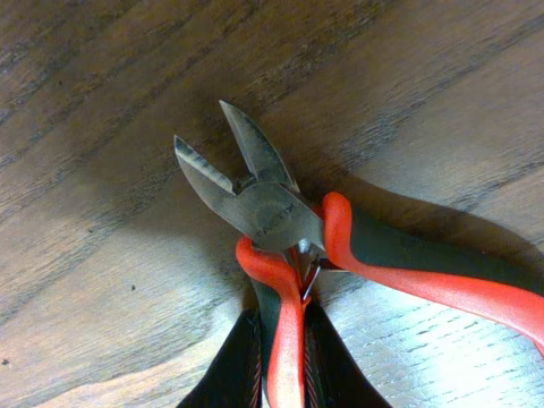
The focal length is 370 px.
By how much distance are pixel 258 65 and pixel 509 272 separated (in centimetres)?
6.8

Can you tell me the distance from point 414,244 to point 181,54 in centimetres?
5.8

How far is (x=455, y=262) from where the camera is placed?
77 millimetres

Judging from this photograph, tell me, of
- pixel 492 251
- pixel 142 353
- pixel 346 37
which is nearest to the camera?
pixel 346 37

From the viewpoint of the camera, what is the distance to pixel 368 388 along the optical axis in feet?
0.198

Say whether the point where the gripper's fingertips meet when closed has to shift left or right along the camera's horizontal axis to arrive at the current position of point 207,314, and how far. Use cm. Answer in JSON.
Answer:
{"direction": "left", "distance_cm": 1.8}

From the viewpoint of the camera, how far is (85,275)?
89 mm

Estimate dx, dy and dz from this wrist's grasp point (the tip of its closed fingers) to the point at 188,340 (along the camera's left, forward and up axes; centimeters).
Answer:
(2.4, 0.5, -0.3)

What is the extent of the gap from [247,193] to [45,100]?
0.040 meters

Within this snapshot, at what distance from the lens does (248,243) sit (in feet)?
0.258

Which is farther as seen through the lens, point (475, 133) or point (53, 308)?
point (53, 308)

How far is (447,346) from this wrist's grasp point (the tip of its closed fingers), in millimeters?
46

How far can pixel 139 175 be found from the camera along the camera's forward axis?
7.5cm

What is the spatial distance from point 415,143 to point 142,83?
51 mm

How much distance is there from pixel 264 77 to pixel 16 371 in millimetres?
113

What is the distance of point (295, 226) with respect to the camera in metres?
0.074

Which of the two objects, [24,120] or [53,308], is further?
[53,308]

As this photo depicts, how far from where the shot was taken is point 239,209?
74mm

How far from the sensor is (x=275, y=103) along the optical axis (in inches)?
2.60

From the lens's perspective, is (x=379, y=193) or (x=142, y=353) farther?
(x=142, y=353)

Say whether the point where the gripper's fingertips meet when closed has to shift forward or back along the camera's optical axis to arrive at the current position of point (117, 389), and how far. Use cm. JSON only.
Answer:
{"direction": "forward", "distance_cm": 1.8}

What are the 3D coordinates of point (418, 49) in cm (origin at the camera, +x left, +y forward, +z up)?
(-2.4, 6.0, 2.6)

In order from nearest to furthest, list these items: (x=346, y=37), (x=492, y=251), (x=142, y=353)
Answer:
(x=346, y=37) → (x=492, y=251) → (x=142, y=353)

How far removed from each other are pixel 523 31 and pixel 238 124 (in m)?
0.050

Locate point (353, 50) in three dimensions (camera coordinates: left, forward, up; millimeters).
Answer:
(-14, 61, 26)

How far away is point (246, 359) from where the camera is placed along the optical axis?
0.224ft

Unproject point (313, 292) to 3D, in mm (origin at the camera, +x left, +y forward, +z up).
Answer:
(-10, 89, -21)
